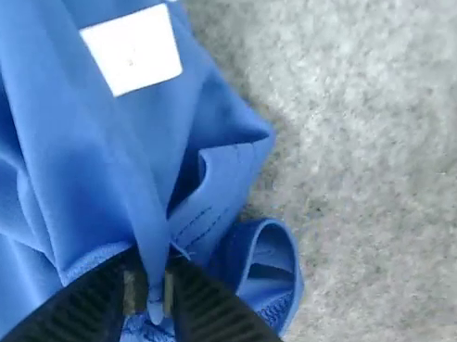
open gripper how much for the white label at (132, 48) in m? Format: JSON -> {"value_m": 0.023}
